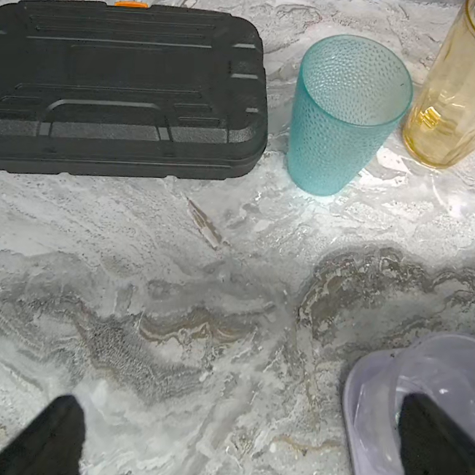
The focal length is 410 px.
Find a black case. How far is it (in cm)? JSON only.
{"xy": [91, 87], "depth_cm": 32.4}
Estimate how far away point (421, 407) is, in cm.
9.4
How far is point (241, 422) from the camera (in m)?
0.283
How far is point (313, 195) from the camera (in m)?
0.368
